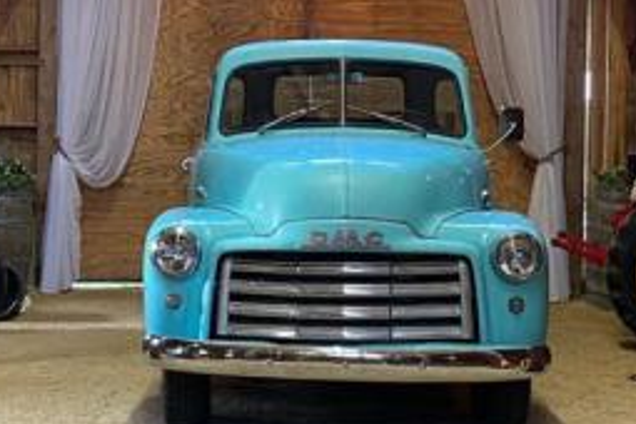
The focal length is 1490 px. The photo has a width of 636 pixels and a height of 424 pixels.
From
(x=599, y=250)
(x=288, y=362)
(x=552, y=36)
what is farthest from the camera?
(x=552, y=36)

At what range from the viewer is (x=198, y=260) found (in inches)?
244

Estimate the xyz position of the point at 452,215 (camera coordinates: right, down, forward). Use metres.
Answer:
(0.60, 0.01, 6.65)

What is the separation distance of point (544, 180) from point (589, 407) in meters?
4.74

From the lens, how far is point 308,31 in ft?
40.6

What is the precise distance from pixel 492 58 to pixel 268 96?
4891mm

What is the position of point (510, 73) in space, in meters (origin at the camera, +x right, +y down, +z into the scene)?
(1.56, -1.13, 12.13)

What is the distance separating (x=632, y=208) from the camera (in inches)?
370

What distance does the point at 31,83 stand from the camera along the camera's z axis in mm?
12464

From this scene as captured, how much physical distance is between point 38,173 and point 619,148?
189 inches

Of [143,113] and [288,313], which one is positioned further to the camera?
[143,113]

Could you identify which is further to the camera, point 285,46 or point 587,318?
point 587,318

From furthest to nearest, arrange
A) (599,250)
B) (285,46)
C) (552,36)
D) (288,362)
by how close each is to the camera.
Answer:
(552,36), (599,250), (285,46), (288,362)

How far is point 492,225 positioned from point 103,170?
6401 millimetres

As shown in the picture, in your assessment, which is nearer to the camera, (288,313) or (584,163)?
(288,313)

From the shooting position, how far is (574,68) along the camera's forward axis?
12121mm

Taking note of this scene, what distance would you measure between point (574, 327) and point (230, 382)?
10.6 feet

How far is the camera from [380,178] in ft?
21.3

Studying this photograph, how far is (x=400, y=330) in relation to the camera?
616cm

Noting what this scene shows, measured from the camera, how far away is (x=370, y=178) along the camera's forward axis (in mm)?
6478

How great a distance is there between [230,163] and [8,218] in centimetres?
415

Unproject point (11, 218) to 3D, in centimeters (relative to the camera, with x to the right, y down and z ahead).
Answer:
(-221, 5, 1070)

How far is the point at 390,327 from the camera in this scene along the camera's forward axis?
6148 mm
